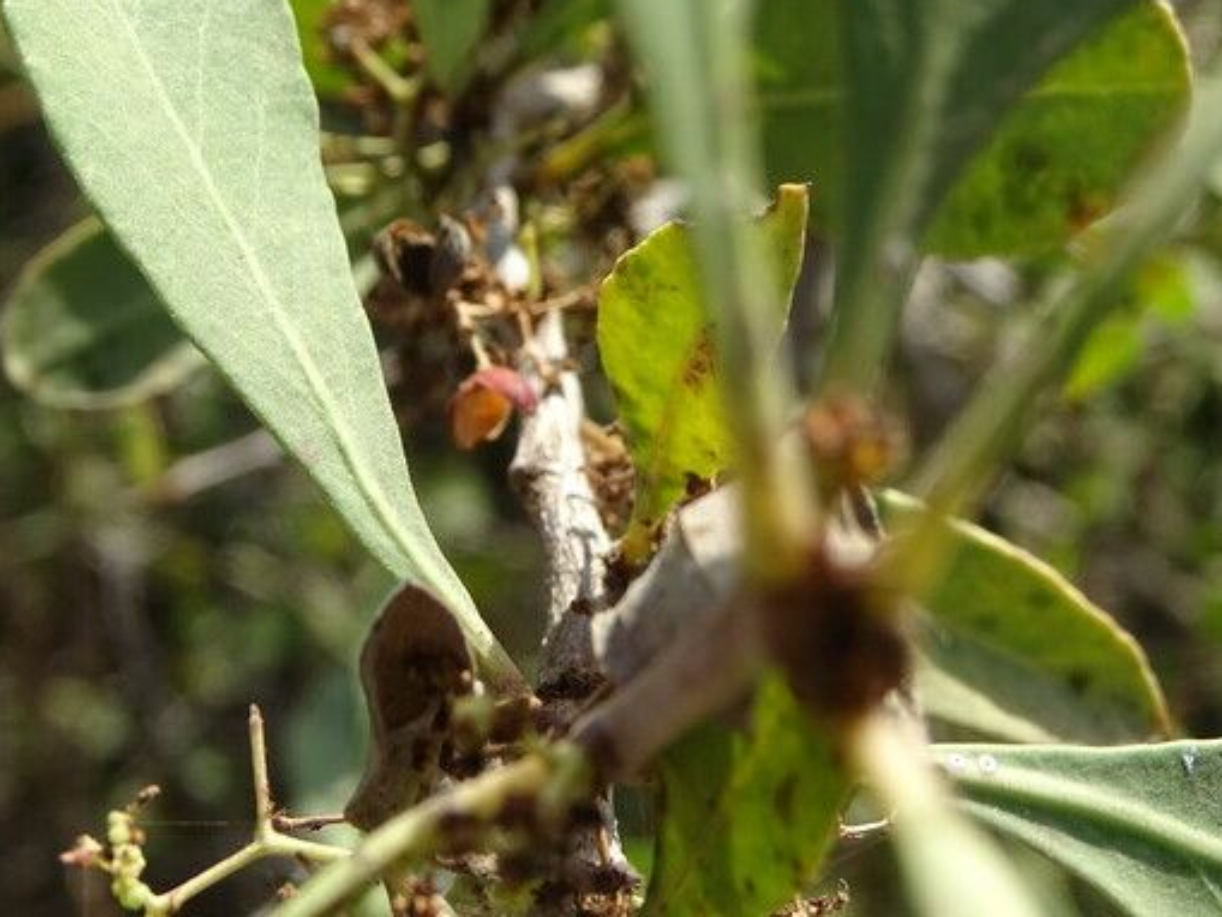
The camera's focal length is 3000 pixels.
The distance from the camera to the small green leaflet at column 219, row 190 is 17 centimeters.
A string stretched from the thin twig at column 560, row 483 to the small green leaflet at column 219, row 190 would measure 3 centimeters.
